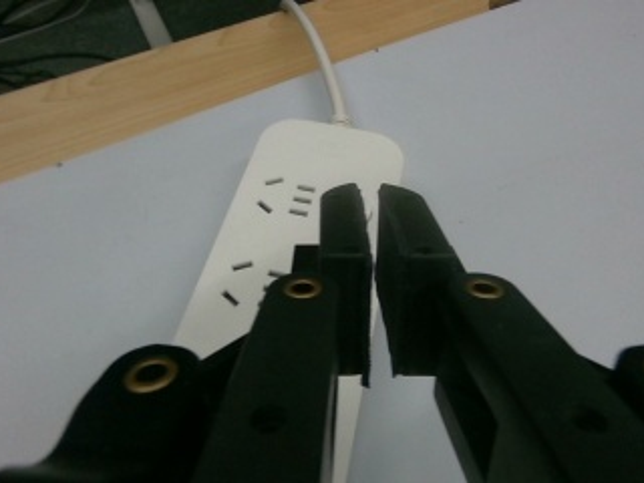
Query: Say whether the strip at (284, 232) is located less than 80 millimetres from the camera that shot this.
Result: nope
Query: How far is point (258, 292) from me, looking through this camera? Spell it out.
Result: one hundred sixty-one millimetres
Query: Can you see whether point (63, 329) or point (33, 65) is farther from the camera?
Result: point (33, 65)
